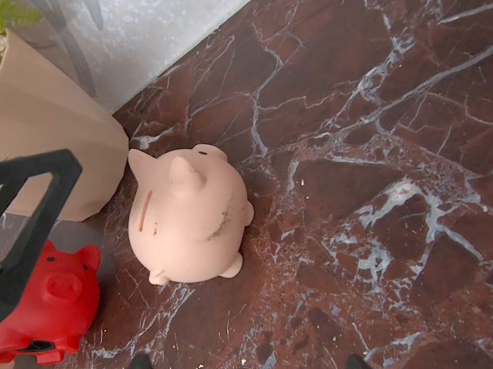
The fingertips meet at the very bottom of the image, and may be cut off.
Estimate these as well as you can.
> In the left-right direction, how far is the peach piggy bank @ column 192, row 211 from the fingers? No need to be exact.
left 0.04 m
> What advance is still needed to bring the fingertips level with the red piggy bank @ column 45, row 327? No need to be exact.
roughly 0.17 m
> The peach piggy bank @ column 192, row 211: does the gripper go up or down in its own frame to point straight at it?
down
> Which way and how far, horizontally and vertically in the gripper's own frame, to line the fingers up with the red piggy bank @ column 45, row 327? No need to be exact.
left 0.20 m and down 0.18 m
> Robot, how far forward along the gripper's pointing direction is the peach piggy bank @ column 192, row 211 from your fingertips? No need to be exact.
roughly 0.16 m
